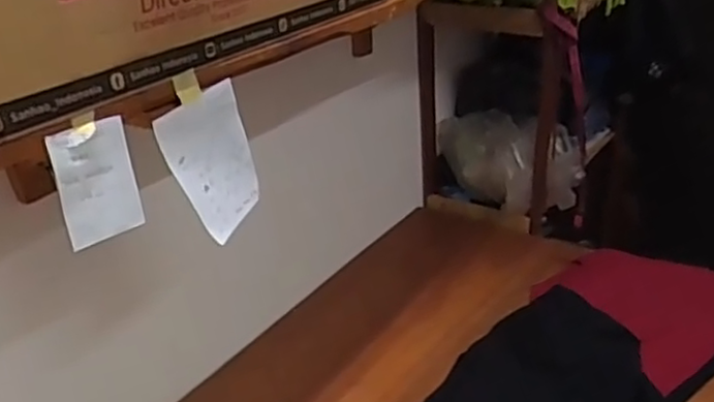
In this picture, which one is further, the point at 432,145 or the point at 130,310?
the point at 432,145

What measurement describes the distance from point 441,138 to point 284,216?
574mm

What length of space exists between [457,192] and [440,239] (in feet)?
0.521

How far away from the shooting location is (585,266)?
4.985 ft

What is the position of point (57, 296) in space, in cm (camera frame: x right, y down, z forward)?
(-45.5, 14.9, 107.3)

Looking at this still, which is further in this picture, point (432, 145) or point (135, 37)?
point (432, 145)

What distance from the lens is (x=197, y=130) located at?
2.437 ft

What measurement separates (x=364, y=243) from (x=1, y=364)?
920 mm

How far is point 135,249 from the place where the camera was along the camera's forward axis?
1.196 metres

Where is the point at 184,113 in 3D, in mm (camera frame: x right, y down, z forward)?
(-173, -86, 727)

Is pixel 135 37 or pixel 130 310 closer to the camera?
pixel 135 37

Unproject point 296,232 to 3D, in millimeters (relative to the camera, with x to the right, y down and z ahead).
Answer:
(-133, 74, 1555)

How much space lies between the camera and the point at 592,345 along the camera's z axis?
1.171 metres

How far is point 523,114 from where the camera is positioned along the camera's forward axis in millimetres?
1914

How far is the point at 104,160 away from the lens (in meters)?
0.653

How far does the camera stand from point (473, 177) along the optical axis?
1.787m

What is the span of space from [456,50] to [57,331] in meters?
1.207

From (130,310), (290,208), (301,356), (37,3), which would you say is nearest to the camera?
(37,3)

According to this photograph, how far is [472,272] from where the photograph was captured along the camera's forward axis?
1602mm

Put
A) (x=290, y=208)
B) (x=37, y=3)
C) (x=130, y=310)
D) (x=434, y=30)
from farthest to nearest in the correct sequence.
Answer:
(x=434, y=30) → (x=290, y=208) → (x=130, y=310) → (x=37, y=3)

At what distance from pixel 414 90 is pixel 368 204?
12.09 inches

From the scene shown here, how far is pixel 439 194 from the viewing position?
1.902m

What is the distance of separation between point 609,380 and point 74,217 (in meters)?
0.885
